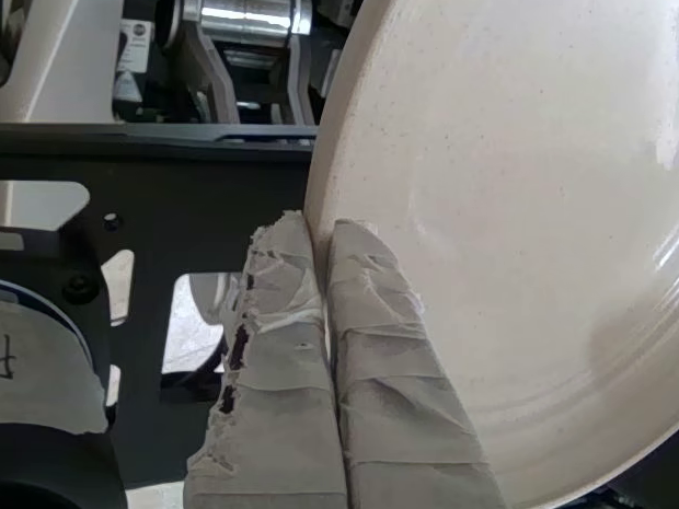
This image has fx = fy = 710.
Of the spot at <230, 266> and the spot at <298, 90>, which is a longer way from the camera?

the spot at <298, 90>

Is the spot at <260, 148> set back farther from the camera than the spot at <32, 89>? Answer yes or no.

no

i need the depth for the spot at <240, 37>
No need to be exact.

~86 centimetres

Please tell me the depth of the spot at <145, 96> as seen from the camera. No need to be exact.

~93 centimetres

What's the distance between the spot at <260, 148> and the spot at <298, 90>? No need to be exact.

~63 centimetres

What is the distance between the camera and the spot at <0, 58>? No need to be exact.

~77 centimetres

